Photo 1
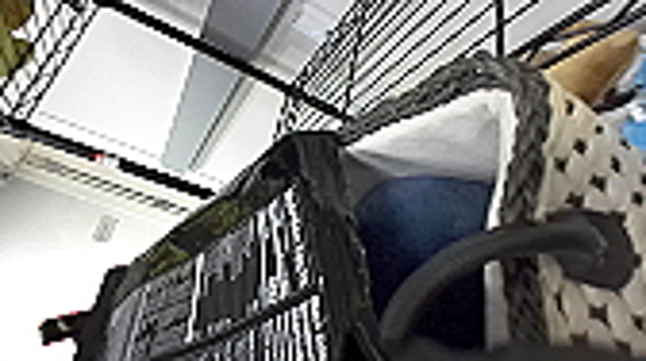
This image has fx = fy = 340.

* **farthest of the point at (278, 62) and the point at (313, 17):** The point at (278, 62)
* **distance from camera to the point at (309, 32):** 58.1 cm
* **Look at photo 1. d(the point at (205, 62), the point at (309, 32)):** 25.6 cm
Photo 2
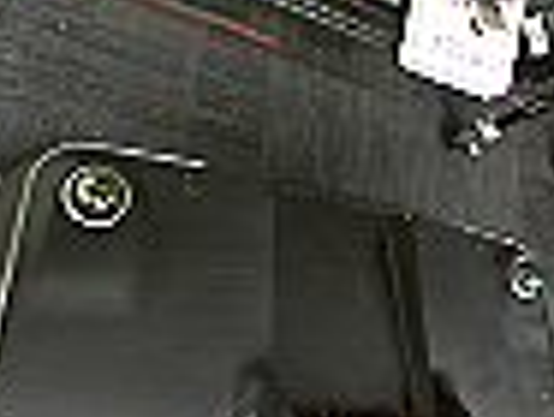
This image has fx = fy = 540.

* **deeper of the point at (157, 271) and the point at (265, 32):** The point at (265, 32)
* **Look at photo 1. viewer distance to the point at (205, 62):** 71.0 cm
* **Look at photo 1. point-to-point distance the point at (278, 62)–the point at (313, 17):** 13.1 cm
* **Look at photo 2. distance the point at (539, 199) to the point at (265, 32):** 73.4 cm
